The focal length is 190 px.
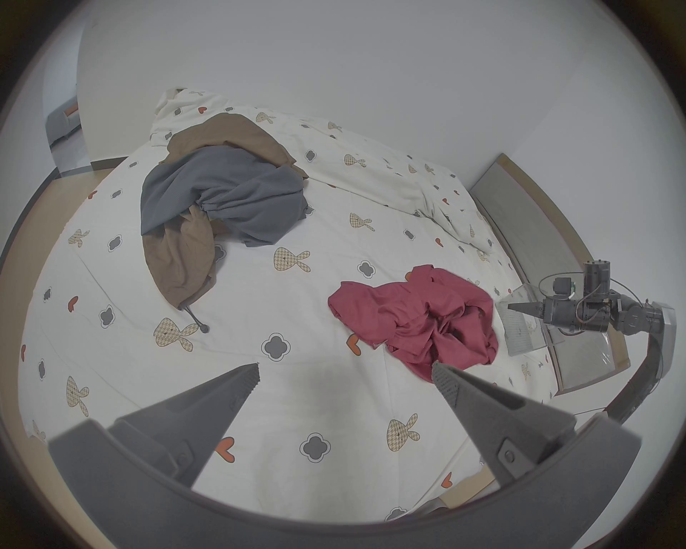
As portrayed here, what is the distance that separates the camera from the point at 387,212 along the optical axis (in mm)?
623

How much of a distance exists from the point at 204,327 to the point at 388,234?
520 millimetres

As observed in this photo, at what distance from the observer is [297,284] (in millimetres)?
366

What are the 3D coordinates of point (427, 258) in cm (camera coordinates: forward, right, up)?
(56.3, 27.2, 5.5)

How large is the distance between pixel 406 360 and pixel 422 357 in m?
0.035

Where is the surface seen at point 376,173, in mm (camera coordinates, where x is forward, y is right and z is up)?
(612, 120, 366)

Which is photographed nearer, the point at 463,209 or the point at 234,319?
the point at 234,319

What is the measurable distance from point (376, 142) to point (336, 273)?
839mm

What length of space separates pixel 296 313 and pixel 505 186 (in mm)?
1477

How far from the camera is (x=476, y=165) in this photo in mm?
1030

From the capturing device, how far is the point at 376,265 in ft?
1.535

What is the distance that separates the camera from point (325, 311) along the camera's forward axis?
0.355 metres

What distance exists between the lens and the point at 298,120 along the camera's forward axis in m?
0.647

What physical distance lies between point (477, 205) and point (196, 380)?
1685 millimetres

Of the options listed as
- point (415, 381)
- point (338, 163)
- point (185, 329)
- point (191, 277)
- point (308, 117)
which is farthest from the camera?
point (308, 117)

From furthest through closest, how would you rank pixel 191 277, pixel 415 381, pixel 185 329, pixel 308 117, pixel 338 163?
pixel 308 117, pixel 338 163, pixel 415 381, pixel 191 277, pixel 185 329

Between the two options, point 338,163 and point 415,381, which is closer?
point 415,381

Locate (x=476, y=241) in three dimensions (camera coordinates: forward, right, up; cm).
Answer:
(70.3, 59.2, 14.9)

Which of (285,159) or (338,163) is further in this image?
(338,163)

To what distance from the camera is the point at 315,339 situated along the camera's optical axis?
1.051ft

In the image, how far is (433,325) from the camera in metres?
0.353

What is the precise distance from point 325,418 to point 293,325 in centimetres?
16.7

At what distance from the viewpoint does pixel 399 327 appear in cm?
34.1
